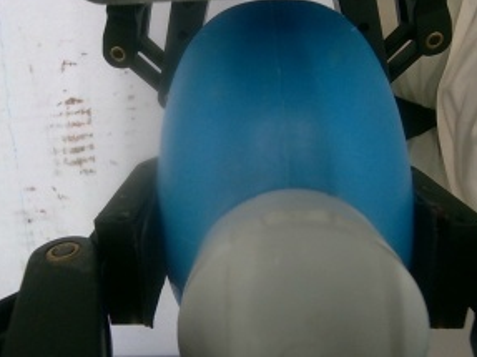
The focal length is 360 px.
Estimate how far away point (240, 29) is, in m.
0.081
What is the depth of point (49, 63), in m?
0.330
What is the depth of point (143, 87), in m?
0.330
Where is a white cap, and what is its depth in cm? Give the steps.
Location: (303, 289)
Opposite edges: (191, 273), (408, 273)
Span in pixels = 408 - 191 = 217 px
Real span: about 3.4 cm
Distance = focal length * real span / span in pixels = 360 * 3.4 / 217 = 5.6 cm
